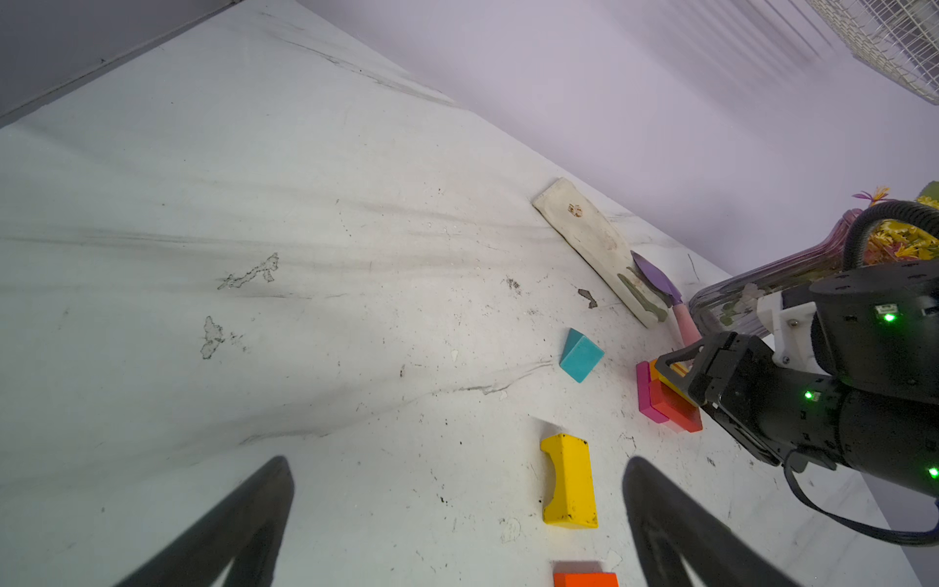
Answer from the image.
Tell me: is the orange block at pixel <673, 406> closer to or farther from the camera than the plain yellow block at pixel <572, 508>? Farther.
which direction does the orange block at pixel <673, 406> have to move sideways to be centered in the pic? Left.
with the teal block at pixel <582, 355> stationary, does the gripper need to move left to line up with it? No.
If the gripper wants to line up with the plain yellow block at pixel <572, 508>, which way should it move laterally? Right.
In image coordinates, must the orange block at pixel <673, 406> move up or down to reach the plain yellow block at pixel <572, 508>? Down.
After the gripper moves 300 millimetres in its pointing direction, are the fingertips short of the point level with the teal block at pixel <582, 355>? No.
